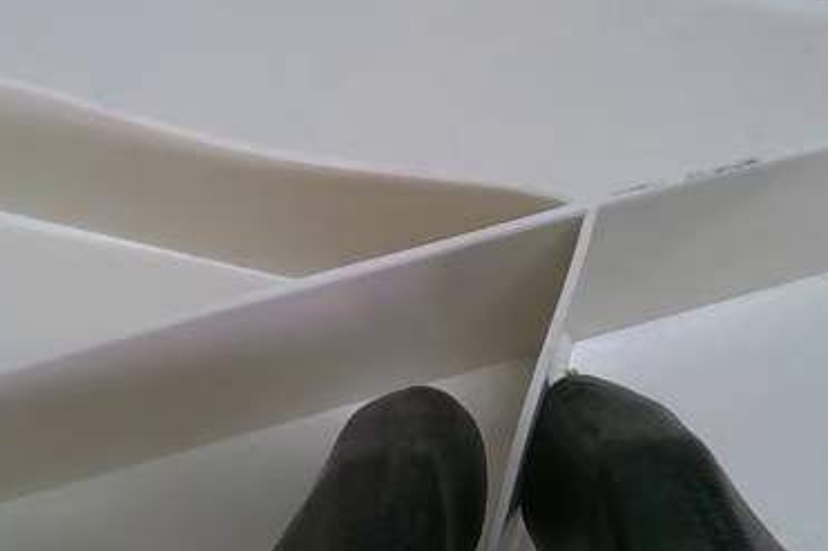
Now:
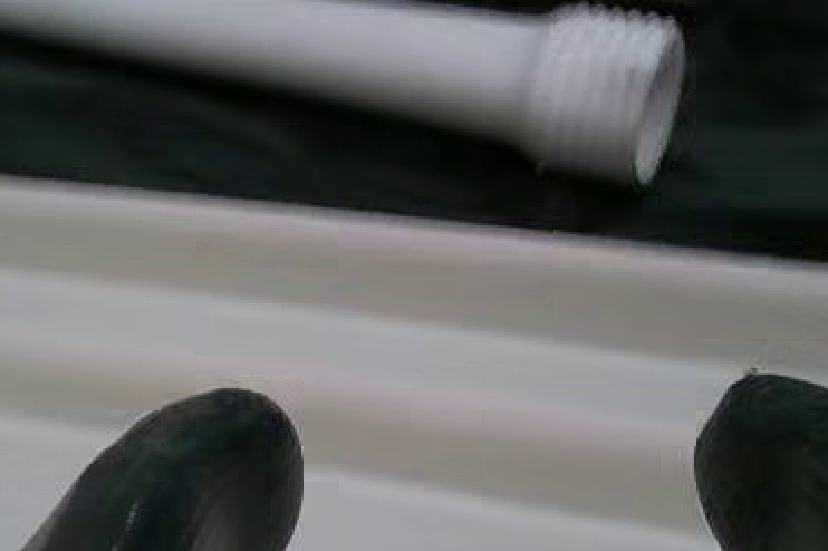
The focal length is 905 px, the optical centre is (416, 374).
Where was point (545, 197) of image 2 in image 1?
out of view
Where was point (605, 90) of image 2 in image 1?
out of view
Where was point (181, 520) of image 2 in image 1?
on the gripper
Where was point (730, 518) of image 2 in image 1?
on the gripper
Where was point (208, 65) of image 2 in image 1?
out of view
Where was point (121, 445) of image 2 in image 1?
on the gripper
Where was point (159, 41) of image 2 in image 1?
out of view
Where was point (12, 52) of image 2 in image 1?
out of view
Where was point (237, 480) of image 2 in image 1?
on the gripper
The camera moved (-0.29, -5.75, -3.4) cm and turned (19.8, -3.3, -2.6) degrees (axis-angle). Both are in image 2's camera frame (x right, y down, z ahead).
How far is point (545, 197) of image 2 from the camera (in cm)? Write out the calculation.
Same point in image 1: out of view, so can't triangulate
Estimated depth ≈ 27.3 cm
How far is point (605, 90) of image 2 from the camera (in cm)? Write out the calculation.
Same point in image 1: out of view, so can't triangulate
Estimated depth ≈ 24.9 cm
